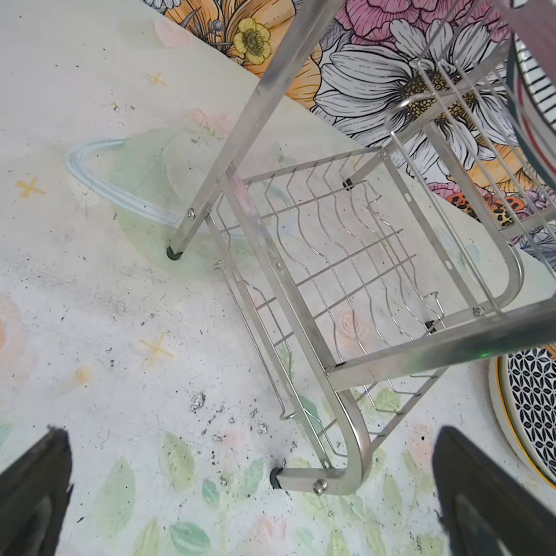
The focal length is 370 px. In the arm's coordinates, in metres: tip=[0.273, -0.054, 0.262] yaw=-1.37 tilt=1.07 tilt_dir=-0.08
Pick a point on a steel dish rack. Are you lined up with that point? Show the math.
Steel dish rack: pixel (367, 276)
Where the gripper would land, going straight down: (103, 470)
Offset right in the image ~ 0.307 m
Offset up in the image ~ 0.218 m
Image right, in the arm's axes = (cos(yaw), sin(yaw)) = (cos(-1.37), sin(-1.37)) = (0.199, -0.980)
Image up, in the arm's axes = (-sin(yaw), cos(yaw)) = (0.980, 0.199)
Move = offset right * image right + offset up * image up = 0.307 * (0.199, -0.980) + 0.218 * (0.980, 0.199) = (0.275, -0.257) m
New position = tip + move = (0.273, -0.054) + (0.275, -0.257) = (0.548, -0.311) m
Length of the move = sqrt(0.275**2 + (-0.257)**2) = 0.376 m
Lined up (within 0.02 m)? 0.376 >= 0.02, so no
